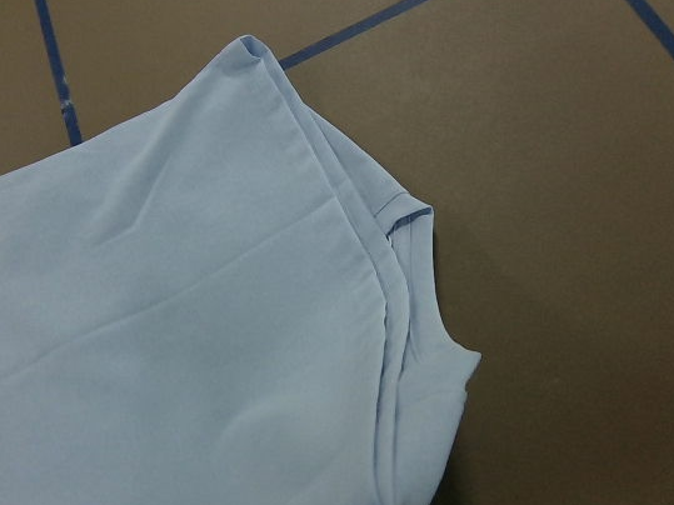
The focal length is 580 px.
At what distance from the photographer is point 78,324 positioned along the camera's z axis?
0.39 m

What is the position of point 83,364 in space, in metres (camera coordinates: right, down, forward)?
(-0.163, 0.072, 0.374)

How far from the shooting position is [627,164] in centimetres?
33.8

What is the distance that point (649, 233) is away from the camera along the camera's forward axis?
12.70 inches

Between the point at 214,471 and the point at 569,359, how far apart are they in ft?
0.68

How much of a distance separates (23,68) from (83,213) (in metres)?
0.16

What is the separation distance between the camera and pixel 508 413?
1.014 ft

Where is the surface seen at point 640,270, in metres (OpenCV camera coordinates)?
(0.167, 0.010, 0.317)

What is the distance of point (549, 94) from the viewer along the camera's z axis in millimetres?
364

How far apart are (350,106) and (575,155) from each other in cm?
14.9

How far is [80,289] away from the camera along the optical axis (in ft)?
1.29

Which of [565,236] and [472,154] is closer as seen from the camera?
[565,236]

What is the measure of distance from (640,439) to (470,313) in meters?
0.10

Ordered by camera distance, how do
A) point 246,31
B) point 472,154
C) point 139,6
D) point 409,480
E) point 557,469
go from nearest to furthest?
point 409,480 → point 557,469 → point 472,154 → point 246,31 → point 139,6

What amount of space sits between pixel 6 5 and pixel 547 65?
1.515 ft

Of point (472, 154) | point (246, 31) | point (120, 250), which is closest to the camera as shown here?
point (472, 154)

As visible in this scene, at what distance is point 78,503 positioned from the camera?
34.4cm

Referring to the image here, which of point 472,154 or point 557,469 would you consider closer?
point 557,469

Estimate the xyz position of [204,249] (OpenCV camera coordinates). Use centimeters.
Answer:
(-8.7, -0.2, 38.2)

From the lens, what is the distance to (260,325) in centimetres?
35.6

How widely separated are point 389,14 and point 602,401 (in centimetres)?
29.1

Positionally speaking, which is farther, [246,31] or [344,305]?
[246,31]

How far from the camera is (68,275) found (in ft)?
1.31
